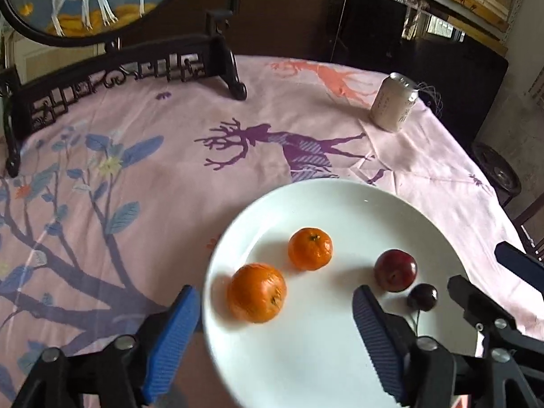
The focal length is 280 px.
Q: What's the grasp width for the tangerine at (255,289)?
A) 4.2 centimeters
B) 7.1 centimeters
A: A
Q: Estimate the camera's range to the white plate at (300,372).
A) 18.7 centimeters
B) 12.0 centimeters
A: A
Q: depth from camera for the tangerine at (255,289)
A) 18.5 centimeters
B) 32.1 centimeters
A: A
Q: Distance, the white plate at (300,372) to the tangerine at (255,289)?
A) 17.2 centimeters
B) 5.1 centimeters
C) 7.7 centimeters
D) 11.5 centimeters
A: C
